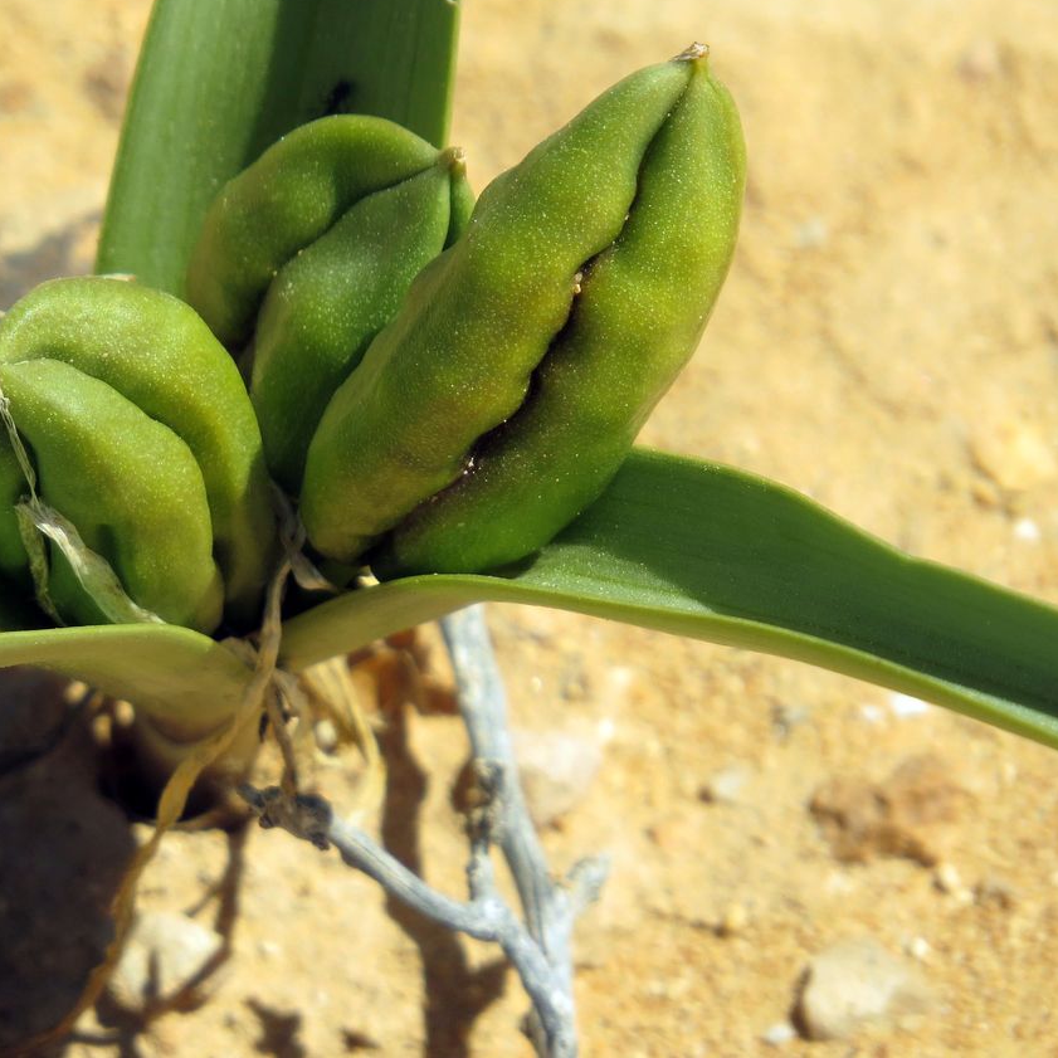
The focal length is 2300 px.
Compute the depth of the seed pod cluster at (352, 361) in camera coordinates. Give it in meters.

0.139

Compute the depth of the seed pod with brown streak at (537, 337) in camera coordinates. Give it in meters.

0.126

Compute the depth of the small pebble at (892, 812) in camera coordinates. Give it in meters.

0.185

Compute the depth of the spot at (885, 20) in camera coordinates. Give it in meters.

0.235

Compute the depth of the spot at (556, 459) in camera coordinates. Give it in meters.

0.132

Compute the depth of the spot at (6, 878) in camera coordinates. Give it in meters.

0.174

